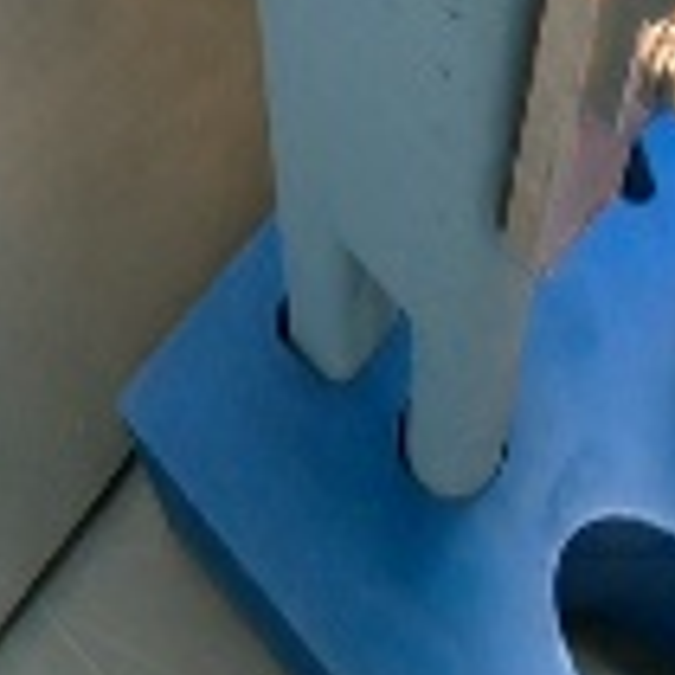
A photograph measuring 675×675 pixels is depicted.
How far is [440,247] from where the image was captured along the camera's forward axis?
0.16 m

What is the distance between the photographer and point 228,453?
212 mm

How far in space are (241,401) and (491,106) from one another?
0.10 metres

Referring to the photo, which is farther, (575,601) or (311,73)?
(575,601)

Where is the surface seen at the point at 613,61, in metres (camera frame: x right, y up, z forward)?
(0.032, 0.024, 0.117)

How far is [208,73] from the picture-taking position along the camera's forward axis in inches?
10.49

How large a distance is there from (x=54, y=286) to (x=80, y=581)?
56 millimetres

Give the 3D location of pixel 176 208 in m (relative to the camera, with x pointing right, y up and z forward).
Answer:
(-0.042, 0.026, 0.264)

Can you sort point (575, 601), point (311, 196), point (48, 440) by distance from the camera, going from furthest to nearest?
point (48, 440) → point (575, 601) → point (311, 196)

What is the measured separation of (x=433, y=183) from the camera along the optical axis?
15.3 centimetres

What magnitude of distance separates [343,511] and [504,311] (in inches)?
2.19

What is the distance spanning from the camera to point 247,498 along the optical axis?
208mm

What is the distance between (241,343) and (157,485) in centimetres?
3.5

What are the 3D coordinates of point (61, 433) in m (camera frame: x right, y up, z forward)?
(-0.069, -0.018, 0.252)

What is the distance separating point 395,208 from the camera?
0.17 metres

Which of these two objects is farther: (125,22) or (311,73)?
(125,22)

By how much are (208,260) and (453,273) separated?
0.397ft

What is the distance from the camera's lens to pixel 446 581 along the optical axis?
0.651 feet

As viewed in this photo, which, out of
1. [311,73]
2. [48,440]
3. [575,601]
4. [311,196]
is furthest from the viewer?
[48,440]

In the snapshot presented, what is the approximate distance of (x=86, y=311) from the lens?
0.831 feet

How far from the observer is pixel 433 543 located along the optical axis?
202 mm
